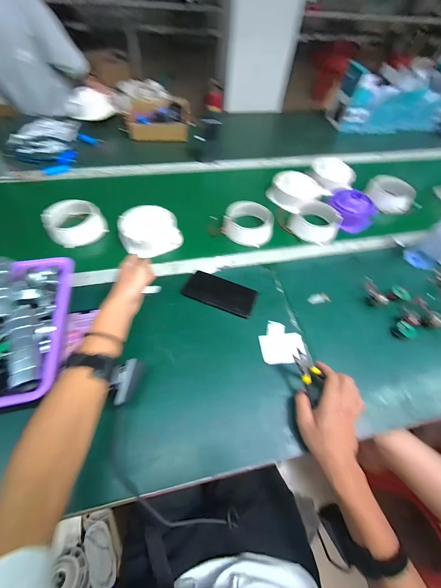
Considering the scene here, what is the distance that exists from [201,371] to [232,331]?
10.0cm

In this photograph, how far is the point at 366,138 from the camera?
1.211m

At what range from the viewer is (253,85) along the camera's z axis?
1960 mm

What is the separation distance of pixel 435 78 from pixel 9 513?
1.676 metres

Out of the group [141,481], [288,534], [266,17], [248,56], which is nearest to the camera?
[141,481]

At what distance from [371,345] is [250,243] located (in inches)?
14.59

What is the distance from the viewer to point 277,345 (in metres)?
0.470

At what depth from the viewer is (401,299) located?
21.05 inches

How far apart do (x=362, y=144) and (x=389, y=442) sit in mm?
1397

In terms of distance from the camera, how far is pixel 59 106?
1060 mm

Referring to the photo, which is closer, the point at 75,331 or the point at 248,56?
the point at 75,331

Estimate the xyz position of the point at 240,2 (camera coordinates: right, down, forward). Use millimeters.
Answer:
(134, -1969, 1565)

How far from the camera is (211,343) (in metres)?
0.468

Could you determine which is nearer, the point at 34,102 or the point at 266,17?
the point at 34,102

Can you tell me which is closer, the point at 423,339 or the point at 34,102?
the point at 423,339

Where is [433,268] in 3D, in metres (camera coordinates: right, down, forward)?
(0.545, -0.065, 0.592)

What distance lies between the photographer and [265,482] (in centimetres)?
47.0

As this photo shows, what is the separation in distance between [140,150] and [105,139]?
0.137 metres

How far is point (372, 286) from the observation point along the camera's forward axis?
20.49 inches

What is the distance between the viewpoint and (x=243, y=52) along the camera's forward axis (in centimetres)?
179.0

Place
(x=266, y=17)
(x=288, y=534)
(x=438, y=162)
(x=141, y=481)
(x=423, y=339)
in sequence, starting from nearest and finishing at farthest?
(x=141, y=481)
(x=288, y=534)
(x=423, y=339)
(x=438, y=162)
(x=266, y=17)

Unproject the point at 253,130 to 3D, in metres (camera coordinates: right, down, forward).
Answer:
(0.280, -1.366, 1.937)

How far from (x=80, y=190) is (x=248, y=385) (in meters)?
0.935
